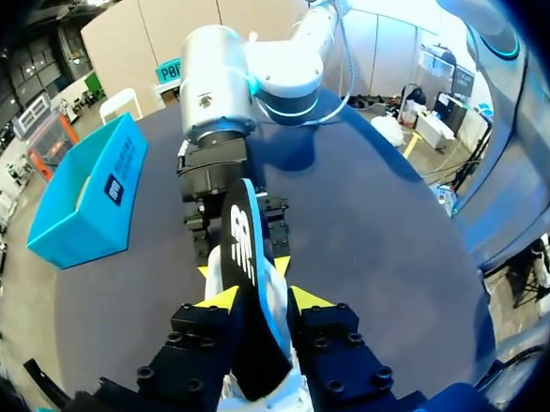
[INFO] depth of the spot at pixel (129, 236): 0.32 metres
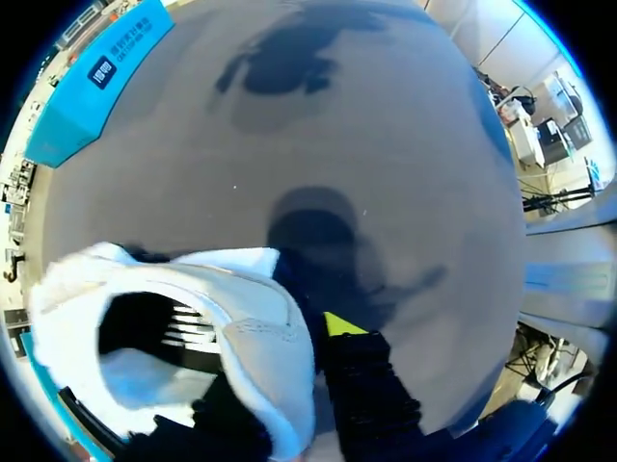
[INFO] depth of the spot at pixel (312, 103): 0.16 metres
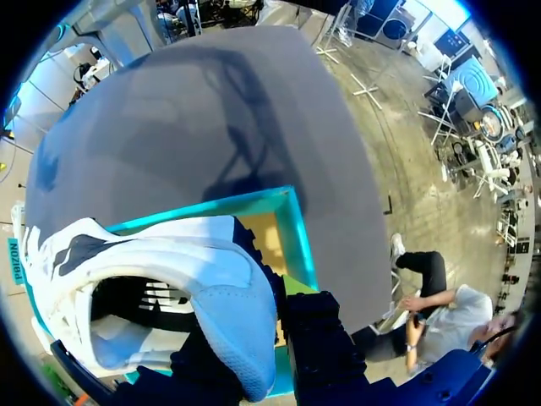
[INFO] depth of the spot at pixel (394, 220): 1.19 metres
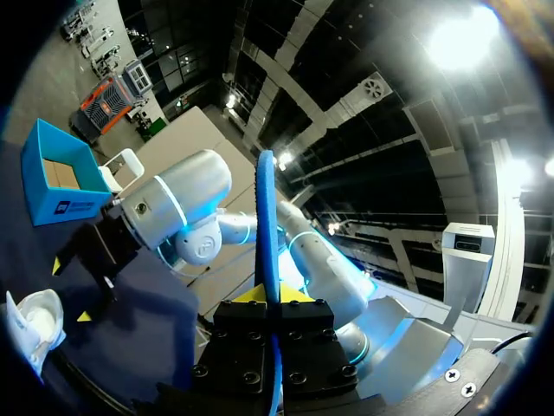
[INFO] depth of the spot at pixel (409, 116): 3.29 metres
